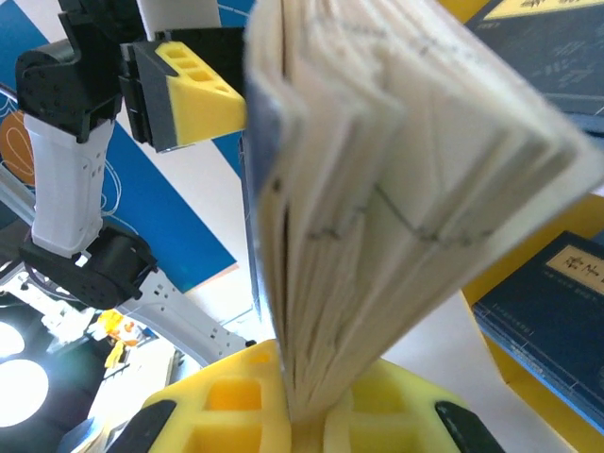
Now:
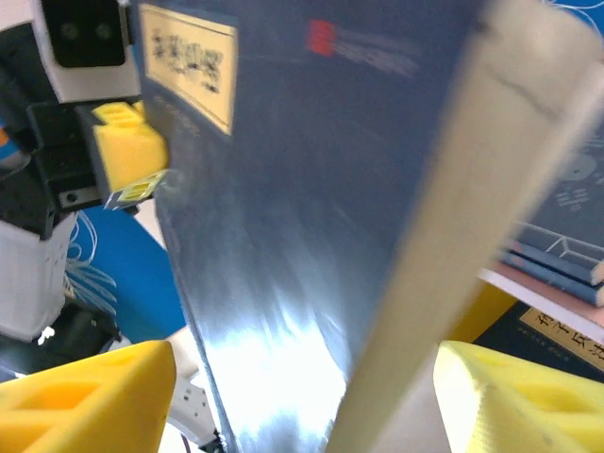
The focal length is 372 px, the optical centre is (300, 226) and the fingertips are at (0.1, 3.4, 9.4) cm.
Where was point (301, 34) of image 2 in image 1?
out of view
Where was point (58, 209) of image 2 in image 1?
[97, 113]
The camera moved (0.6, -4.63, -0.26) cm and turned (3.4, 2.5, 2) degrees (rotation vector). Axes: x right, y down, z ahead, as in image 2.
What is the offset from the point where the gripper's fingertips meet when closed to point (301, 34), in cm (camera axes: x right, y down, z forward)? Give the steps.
Same point in image 1: out of view, so can't triangulate
Estimated depth ≈ 7.5 cm
Right of the camera = (x − centre x) × depth ÷ focal length = (301 − 300) × 7.5 ÷ 372 = 0.0 cm
Down from the camera = (y − centre y) × depth ÷ focal length = (34 − 226) × 7.5 ÷ 372 = -3.9 cm
Offset = (right, down, depth) − fingertips = (0.0, -3.9, 7.5) − (0.1, 3.4, 9.4) = (-0.1, -7.3, -1.9) cm
Is that point where the fingertips would close? no
